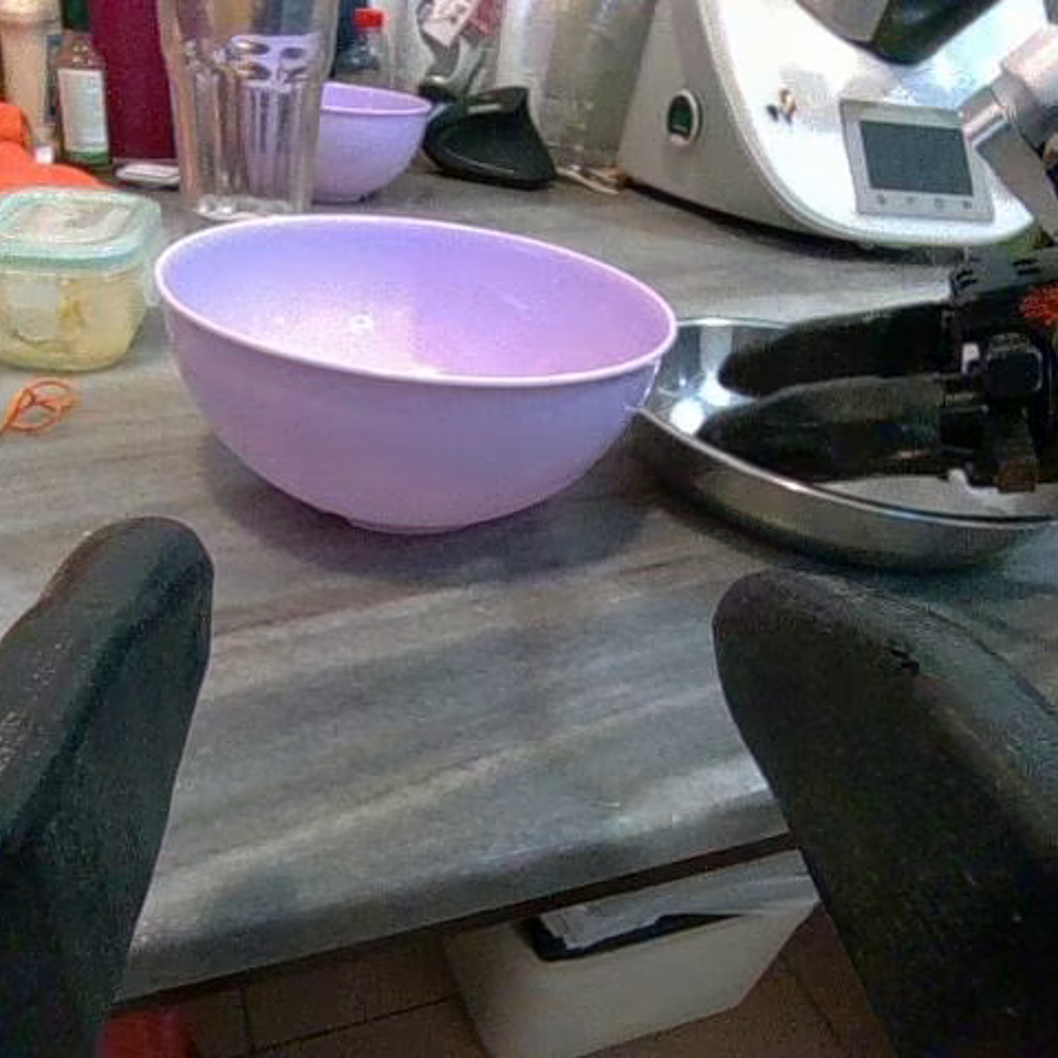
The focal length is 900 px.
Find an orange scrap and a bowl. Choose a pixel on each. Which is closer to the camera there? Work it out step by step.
Orange scrap: pixel (42, 402), depth ≈ 29.6 cm
Bowl: pixel (444, 391), depth ≈ 18.9 cm
Depths: 18.9 < 29.6
Closer: bowl
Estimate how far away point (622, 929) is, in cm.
70.8
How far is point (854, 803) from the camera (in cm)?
7.9
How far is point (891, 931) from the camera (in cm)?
7.4
